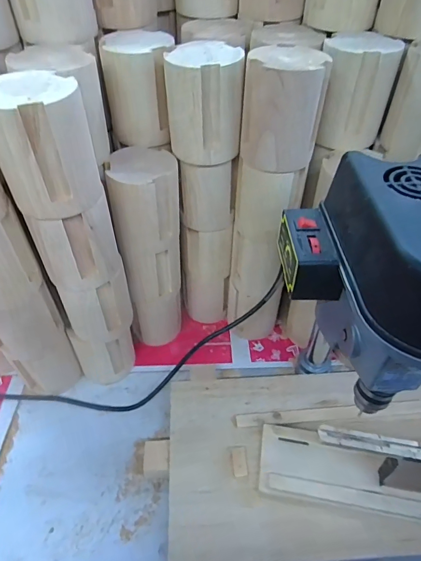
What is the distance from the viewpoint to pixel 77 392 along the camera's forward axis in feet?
1.808

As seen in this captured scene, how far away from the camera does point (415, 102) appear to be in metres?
0.385

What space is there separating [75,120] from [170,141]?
0.456 ft

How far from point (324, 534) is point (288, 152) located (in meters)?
0.403

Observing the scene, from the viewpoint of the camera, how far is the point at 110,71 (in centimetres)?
40.0

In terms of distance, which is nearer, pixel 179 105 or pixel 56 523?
pixel 179 105

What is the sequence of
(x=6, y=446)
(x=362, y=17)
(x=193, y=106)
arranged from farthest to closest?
(x=6, y=446)
(x=362, y=17)
(x=193, y=106)

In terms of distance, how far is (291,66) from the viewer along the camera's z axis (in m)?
0.345

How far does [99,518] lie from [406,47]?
598 mm

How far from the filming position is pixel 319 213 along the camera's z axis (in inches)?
13.99

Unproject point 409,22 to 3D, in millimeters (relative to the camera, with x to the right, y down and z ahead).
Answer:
(199, -257, 385)

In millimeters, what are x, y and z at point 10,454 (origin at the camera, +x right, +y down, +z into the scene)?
(-253, 220, 488)

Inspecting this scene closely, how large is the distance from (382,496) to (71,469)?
1.198 feet

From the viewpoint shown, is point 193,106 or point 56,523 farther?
point 56,523

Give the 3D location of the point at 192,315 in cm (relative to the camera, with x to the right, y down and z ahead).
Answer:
(-3.0, 5.8, 63.4)

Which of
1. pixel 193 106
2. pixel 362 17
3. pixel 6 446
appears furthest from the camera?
pixel 6 446

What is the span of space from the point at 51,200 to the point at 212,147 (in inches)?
6.88

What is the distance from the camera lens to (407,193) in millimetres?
272

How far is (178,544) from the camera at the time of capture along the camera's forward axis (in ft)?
1.308

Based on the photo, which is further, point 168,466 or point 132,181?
point 168,466

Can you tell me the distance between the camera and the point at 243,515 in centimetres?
41.6

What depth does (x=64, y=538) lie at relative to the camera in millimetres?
428

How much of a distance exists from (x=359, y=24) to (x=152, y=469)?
0.553 m
